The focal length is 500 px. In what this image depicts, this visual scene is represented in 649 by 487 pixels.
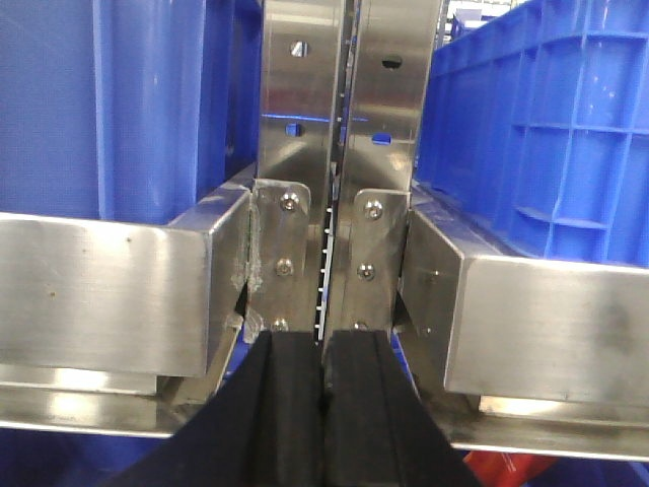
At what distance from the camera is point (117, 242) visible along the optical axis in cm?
21.5

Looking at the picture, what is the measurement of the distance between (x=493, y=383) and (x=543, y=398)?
0.080 ft

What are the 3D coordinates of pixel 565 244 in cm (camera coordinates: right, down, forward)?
(13.6, 1.2, 27.2)

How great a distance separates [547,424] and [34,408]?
0.866ft

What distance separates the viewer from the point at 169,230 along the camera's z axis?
0.21m

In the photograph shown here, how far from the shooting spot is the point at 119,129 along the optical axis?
0.801 feet

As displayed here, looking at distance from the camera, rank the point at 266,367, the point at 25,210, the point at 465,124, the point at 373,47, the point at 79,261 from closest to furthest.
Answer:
the point at 266,367
the point at 79,261
the point at 25,210
the point at 373,47
the point at 465,124

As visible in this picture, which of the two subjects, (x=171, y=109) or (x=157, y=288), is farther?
(x=171, y=109)

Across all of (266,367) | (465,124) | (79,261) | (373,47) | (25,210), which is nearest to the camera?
(266,367)

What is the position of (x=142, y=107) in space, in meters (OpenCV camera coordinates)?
(-0.083, -0.056, 0.247)

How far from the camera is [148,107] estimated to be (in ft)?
0.82

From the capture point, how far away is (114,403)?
0.813 ft

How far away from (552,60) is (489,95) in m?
0.10

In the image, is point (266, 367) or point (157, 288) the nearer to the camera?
point (266, 367)

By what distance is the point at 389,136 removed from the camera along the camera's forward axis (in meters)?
0.33

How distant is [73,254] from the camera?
0.707 feet

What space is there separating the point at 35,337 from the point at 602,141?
0.29m

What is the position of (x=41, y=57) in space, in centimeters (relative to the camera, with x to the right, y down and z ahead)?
(-12.5, -7.6, 23.3)

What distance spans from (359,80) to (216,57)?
0.291ft

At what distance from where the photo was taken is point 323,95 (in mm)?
315

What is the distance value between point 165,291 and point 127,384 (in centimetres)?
6.3

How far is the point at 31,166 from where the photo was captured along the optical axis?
248mm

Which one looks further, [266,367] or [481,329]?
[481,329]
